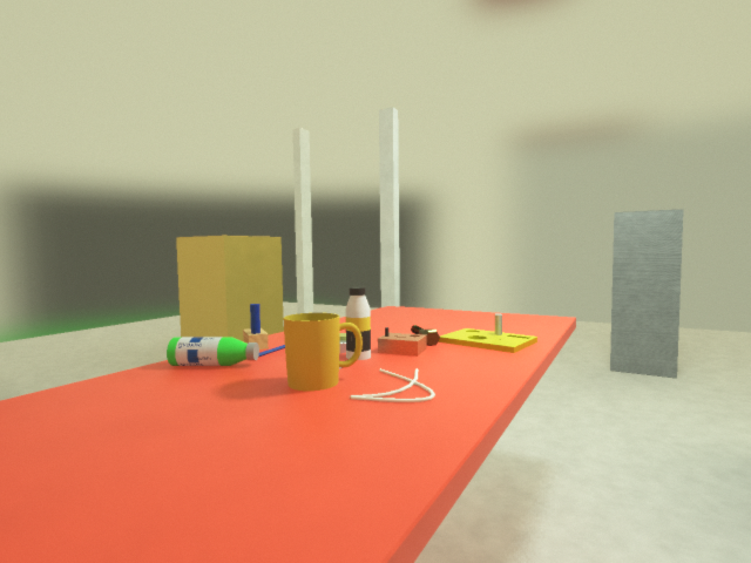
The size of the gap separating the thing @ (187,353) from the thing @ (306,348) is 10.4 cm.
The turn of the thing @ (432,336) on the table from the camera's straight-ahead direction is 14°.
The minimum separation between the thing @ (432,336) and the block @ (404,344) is 2.3 cm.
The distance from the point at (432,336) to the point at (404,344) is 9.7 cm.
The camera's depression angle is 4°.
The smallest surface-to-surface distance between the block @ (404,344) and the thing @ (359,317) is 2.3 cm.
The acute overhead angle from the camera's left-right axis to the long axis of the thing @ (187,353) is 3°.
